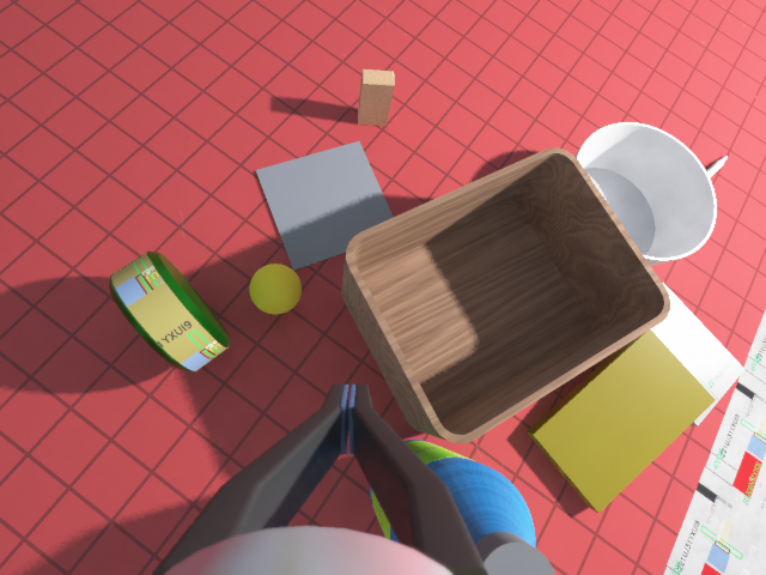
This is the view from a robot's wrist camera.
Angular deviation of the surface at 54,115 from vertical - 90°
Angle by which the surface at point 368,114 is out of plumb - 0°
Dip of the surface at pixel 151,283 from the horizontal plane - 9°
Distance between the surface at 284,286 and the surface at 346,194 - 0.11 m
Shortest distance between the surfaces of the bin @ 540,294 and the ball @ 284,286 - 0.03 m
